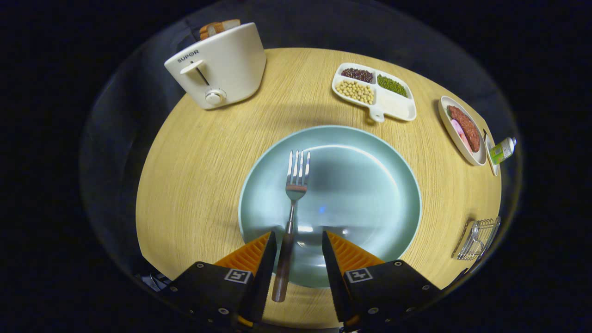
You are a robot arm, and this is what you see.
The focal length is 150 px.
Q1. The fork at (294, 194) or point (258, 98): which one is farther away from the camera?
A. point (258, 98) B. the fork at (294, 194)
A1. A.

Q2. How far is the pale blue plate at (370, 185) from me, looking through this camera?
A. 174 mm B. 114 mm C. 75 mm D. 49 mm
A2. A.

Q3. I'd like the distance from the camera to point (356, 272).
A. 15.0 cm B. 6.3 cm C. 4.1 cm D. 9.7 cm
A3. B.

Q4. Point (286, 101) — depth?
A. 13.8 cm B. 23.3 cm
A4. B.

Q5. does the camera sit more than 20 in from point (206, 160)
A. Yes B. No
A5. B.

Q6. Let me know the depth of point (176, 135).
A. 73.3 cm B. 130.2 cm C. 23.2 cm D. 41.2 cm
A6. C.

